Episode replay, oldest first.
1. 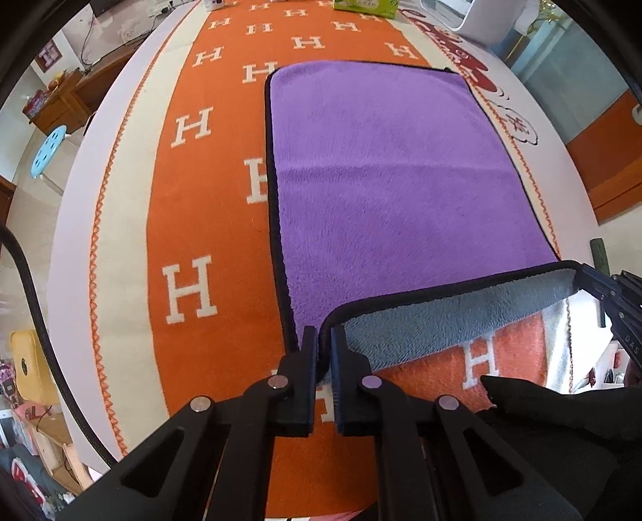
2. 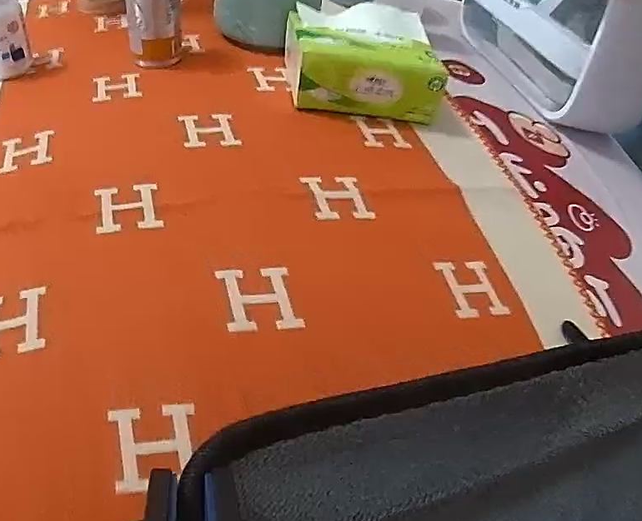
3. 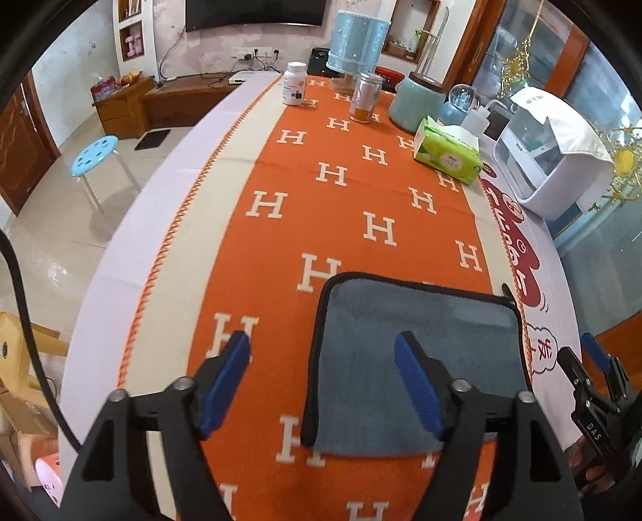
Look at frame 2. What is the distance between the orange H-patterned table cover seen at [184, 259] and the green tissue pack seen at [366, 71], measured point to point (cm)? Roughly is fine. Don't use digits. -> twenty-four centimetres
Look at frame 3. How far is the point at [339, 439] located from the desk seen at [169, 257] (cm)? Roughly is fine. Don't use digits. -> twenty-six centimetres
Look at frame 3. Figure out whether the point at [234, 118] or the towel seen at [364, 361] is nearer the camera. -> the towel seen at [364, 361]
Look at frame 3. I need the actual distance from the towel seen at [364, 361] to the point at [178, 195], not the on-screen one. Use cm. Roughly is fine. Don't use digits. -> thirty-two centimetres
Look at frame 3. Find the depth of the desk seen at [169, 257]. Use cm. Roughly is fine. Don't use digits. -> twenty-five centimetres
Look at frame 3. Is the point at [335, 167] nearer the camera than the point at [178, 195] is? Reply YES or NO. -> NO
